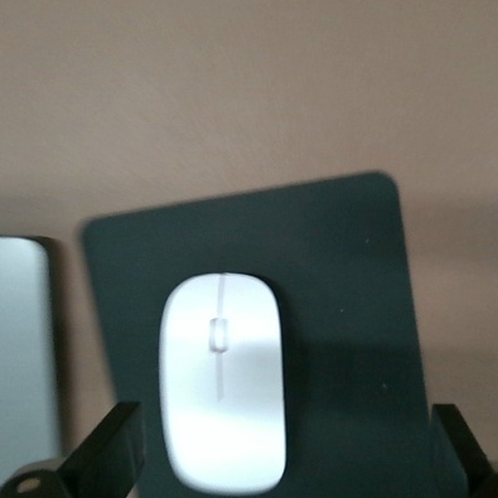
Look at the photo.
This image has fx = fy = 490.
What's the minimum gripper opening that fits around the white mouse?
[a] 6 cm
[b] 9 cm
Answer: [a]
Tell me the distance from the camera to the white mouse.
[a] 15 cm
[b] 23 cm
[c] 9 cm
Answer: [b]
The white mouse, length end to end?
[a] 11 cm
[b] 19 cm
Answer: [a]
